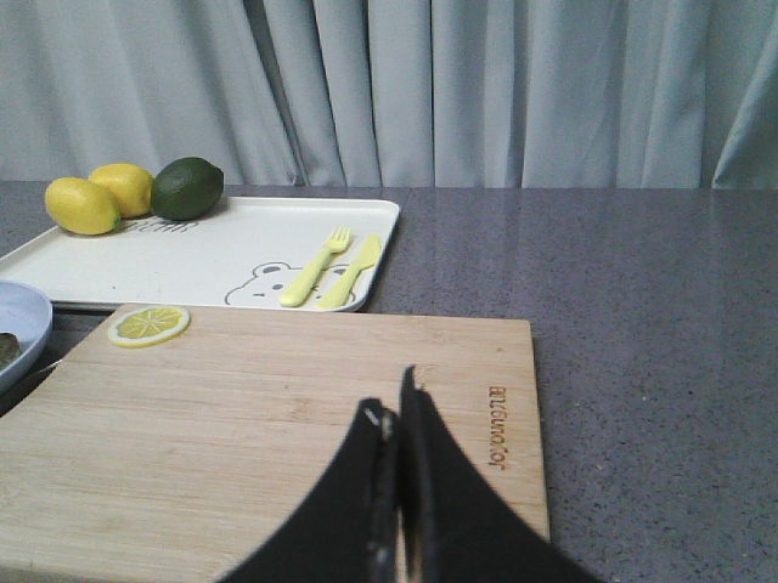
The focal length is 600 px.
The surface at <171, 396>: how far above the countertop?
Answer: Its height is 1.5 centimeters.
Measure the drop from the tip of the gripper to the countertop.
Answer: The tips are 16.9 centimeters up.
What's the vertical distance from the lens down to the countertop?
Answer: It's 25.1 centimeters up.
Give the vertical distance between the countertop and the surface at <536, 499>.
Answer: It's 1.7 centimeters up.
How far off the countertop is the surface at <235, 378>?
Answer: It's 1.6 centimeters up.
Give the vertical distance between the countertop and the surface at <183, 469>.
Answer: Its height is 1.5 centimeters.
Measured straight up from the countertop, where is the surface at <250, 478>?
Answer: Its height is 1.5 centimeters.
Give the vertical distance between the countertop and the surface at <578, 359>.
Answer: Its height is 0.0 centimeters.
